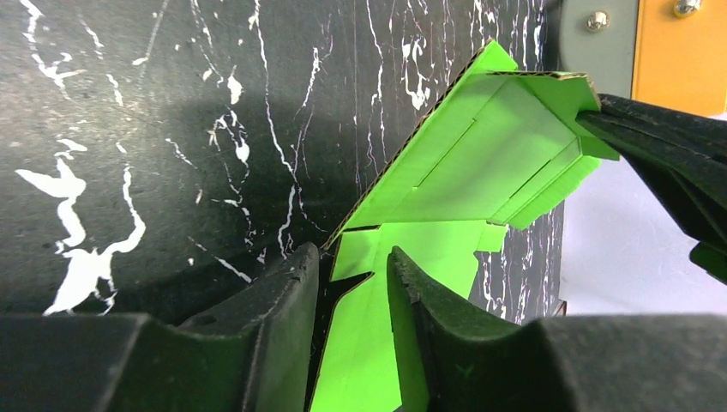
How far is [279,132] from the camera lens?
150 millimetres

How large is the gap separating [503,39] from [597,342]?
0.381m

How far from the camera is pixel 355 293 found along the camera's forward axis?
6.29 inches

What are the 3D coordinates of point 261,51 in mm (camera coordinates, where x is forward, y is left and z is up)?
(140, 36, 60)

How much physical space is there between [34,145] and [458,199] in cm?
16.2

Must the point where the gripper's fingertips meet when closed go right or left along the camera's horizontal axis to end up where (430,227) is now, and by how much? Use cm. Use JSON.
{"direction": "right", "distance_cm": 4.0}

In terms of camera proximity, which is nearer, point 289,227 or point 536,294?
point 289,227

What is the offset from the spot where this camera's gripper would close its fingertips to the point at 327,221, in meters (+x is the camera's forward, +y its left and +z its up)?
(0.026, 0.012, 0.012)

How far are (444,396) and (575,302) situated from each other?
2.546ft

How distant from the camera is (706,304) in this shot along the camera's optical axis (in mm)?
586

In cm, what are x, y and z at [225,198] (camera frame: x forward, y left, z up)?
(13.3, 4.7, 0.4)

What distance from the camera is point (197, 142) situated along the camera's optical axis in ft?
0.405

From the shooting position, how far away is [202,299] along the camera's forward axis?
0.129 metres

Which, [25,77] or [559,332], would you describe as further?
[25,77]

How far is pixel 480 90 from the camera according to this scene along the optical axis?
0.128m

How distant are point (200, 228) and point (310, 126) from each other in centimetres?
6.6

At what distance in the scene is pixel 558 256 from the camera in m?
0.654

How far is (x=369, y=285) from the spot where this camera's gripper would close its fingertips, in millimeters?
24

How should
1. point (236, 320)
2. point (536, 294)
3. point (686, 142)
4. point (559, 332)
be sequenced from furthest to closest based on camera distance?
point (536, 294) → point (686, 142) → point (236, 320) → point (559, 332)

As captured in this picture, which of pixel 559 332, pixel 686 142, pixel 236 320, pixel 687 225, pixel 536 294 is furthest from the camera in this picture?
pixel 536 294

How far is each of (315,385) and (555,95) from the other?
0.157 metres

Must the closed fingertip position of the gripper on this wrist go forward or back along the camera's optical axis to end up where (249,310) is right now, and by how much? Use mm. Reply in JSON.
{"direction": "back", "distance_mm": 67}

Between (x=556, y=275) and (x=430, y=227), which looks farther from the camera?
(x=556, y=275)

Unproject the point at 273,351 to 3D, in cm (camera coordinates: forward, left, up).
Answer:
(7.8, 1.8, -3.0)

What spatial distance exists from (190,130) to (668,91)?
496 millimetres

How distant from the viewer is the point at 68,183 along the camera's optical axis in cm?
9.6

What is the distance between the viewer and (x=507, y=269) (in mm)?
413
